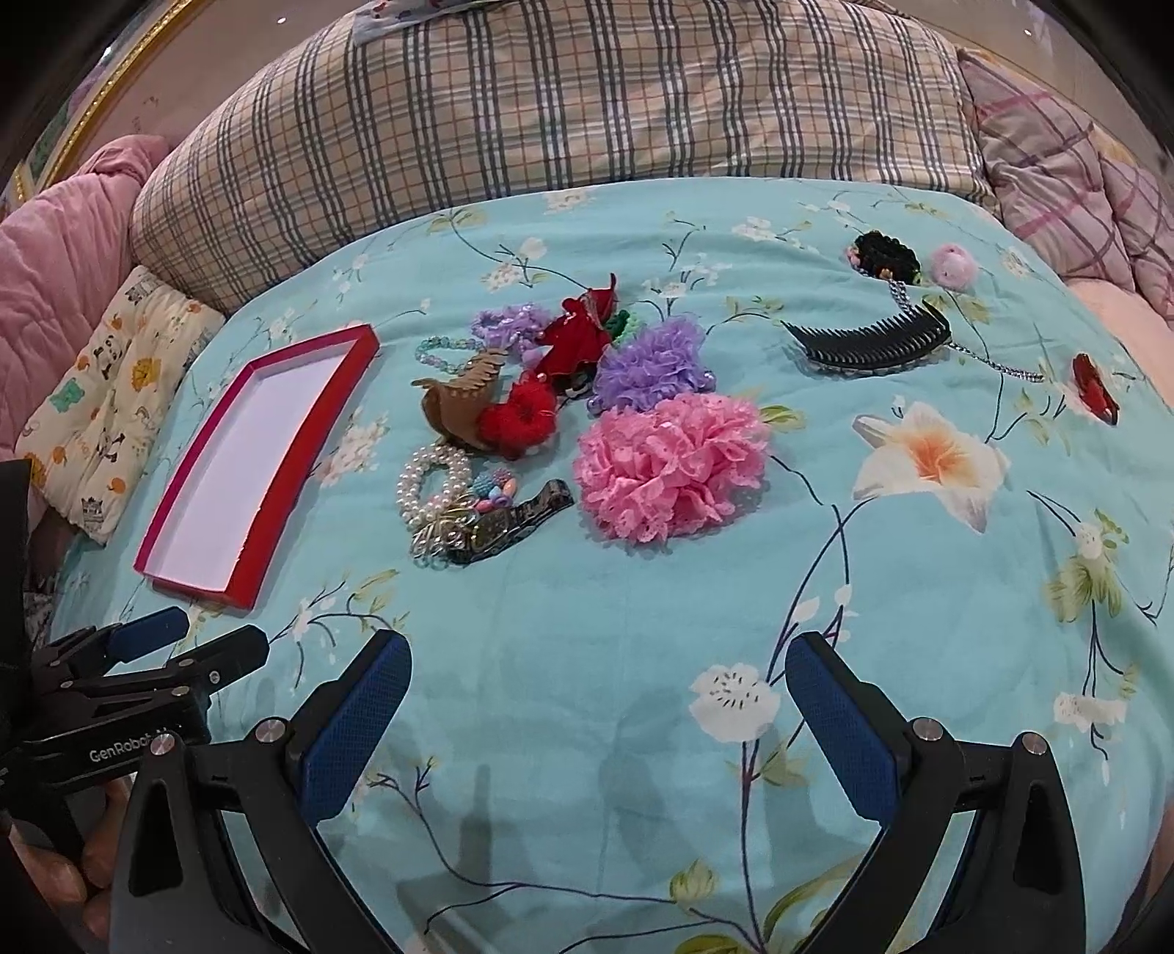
> If this picture were projected onto a translucent screen, which side would the large white-and-orange printed flower at [923, 455] be on for someone watching from behind it: right or left?
left
> If the large white-and-orange printed flower at [923, 455] and the purple scrunchie at [658, 365] traded places, would the large white-and-orange printed flower at [923, 455] end up to the right or left of the purple scrunchie at [658, 365]?
left
> If the arm carries something sideways from the purple scrunchie at [658, 365] to the black comb, which direction does it move across the picture, right or left?
right
